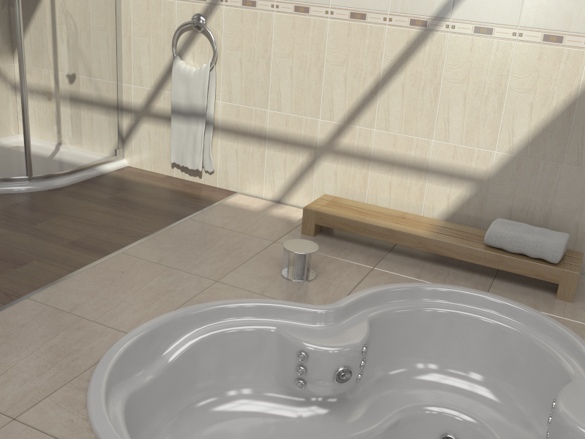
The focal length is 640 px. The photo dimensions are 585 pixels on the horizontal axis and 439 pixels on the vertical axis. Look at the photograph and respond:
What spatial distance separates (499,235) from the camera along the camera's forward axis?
2.78m

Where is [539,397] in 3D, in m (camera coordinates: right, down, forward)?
(0.96, 0.69, 2.47)

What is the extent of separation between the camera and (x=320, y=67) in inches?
128

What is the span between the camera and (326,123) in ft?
10.9

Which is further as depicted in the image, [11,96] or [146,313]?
[11,96]

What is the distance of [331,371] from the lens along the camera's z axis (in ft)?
7.72

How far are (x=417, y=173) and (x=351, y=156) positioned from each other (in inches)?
14.1

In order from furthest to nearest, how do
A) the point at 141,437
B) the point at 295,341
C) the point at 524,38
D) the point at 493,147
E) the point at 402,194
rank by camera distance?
1. the point at 402,194
2. the point at 493,147
3. the point at 524,38
4. the point at 295,341
5. the point at 141,437

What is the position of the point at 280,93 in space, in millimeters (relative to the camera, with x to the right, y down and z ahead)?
(-61, -665, 3392)

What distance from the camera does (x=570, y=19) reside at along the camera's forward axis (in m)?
2.67

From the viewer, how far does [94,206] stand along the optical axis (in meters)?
3.33

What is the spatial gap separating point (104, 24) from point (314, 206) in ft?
5.23

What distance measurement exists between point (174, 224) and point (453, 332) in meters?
1.41

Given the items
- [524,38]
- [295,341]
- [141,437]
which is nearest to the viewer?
[141,437]

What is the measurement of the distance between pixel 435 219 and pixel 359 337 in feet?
3.10

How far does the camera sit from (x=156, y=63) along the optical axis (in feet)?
12.1

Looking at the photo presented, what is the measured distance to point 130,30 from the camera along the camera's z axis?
12.2ft

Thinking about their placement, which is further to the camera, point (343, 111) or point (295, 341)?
point (343, 111)

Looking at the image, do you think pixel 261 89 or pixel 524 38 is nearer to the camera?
pixel 524 38

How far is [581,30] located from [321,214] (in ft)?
4.60

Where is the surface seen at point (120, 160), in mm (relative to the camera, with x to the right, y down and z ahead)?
(-1048, -362, 3977)

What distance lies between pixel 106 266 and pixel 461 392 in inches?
61.7

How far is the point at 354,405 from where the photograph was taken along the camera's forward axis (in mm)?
2541
